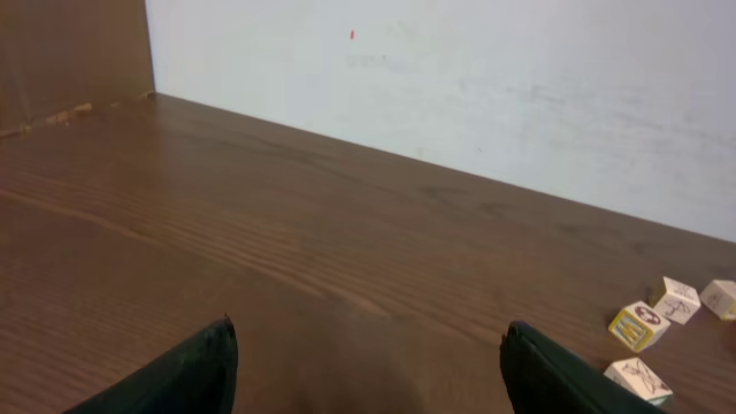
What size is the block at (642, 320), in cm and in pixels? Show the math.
True size ≈ 4.0 cm
Opposite edges: (625, 343), (652, 309)
Size in pixels = √((652 − 625)² + (343 − 309)²) = 43 px
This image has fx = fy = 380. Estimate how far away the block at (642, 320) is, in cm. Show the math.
Depth = focal length × true size / size in pixels = 380 × 4.0 / 43 = 35.3 cm
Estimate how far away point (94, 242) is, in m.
0.339
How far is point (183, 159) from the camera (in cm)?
49.3
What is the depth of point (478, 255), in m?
0.420
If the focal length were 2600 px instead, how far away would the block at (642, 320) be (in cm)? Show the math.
Depth = focal length × true size / size in pixels = 2600 × 4.0 / 43 = 241.9 cm
